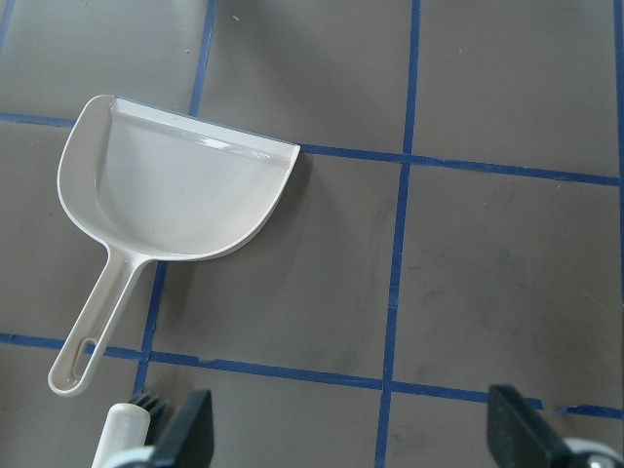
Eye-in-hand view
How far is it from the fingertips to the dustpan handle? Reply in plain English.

Looks like 361 mm.

